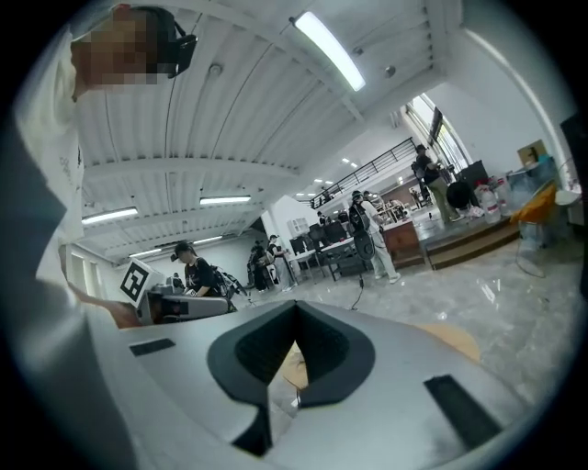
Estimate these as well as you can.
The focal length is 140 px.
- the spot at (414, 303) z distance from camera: 1.1 m
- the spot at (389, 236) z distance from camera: 2.1 m
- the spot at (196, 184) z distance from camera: 2.4 m
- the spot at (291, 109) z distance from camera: 1.7 m
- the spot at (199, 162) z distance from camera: 1.8 m
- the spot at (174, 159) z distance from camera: 1.5 m
